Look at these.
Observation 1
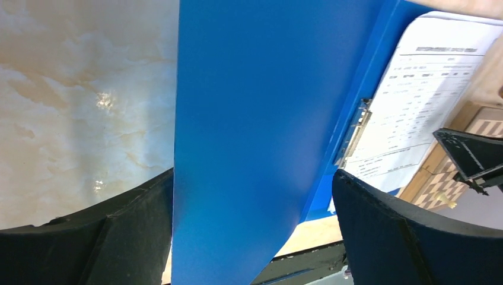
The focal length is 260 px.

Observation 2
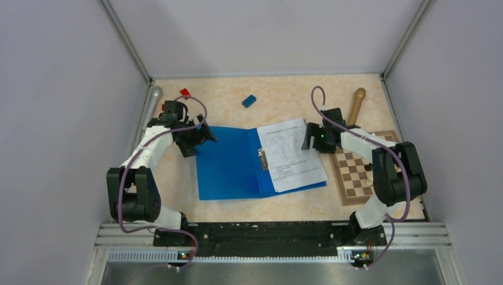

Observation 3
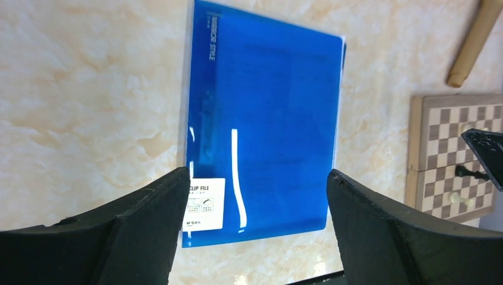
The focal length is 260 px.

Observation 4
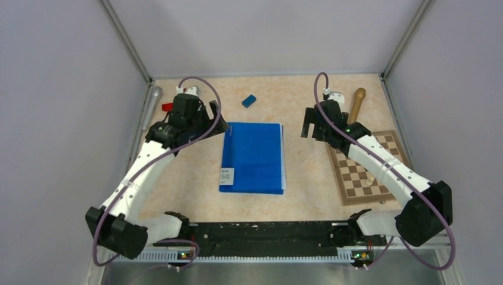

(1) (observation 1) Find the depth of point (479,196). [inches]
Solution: 27.0 inches
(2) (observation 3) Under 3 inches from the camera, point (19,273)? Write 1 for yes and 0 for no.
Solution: 1
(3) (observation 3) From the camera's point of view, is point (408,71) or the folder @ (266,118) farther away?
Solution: point (408,71)
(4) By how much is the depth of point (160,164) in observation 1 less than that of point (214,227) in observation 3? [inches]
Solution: 5.0 inches
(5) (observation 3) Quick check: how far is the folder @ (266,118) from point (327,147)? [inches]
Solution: 4.8 inches
